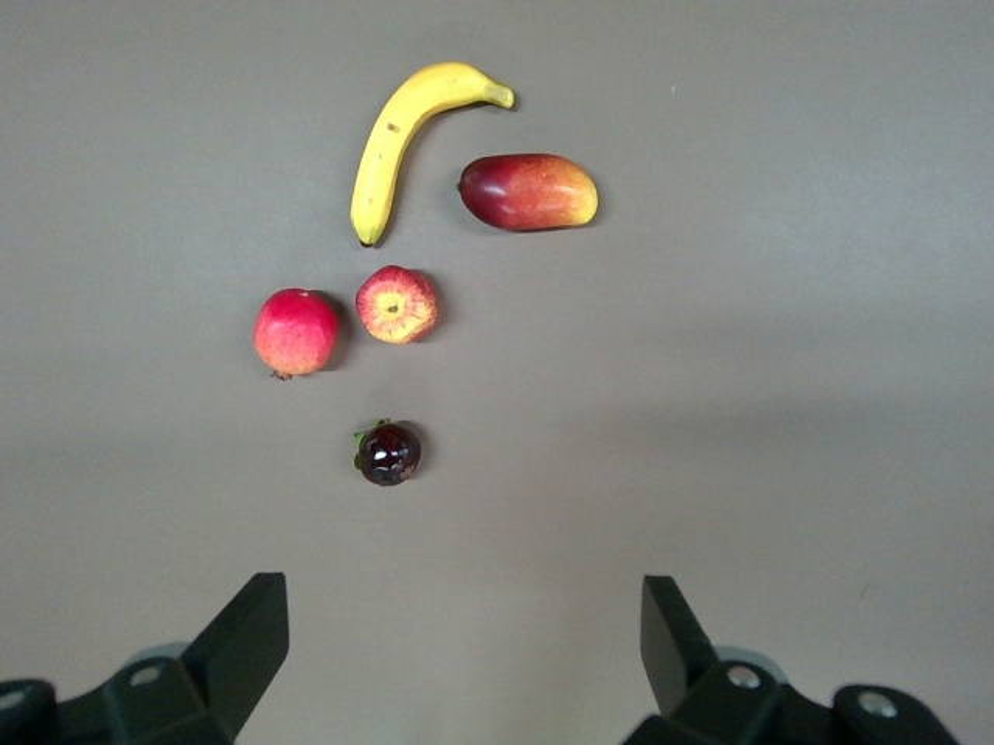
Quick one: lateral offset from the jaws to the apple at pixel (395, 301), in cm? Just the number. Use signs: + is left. 8.4
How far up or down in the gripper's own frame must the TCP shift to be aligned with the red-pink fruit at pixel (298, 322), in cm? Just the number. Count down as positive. -8.0
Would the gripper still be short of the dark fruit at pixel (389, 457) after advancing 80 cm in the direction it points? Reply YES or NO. NO
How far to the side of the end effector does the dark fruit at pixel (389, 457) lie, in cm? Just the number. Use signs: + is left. 9.6
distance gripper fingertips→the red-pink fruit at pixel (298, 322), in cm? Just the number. 42.0
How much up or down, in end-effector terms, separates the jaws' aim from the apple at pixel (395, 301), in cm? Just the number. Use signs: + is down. -9.8
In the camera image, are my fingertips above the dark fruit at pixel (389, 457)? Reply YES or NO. NO
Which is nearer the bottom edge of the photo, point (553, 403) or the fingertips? the fingertips
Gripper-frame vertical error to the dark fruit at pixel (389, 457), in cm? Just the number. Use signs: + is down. 4.6
